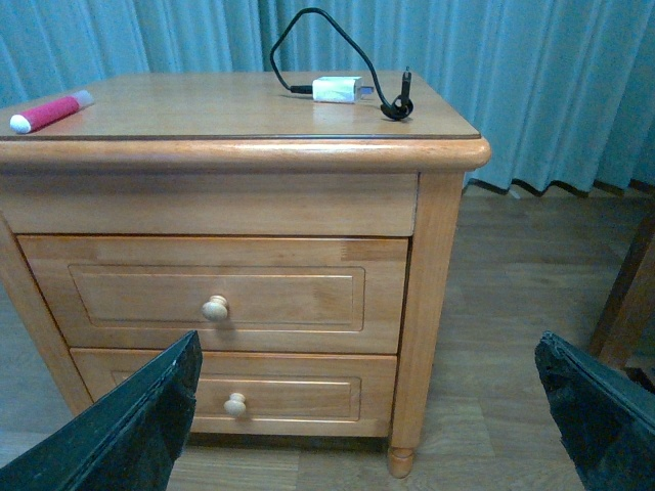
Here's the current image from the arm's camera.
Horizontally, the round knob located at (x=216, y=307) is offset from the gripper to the left.
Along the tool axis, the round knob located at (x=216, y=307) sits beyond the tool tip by 9.7 inches.
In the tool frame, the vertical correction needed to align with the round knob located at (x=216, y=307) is 7.2 inches down.
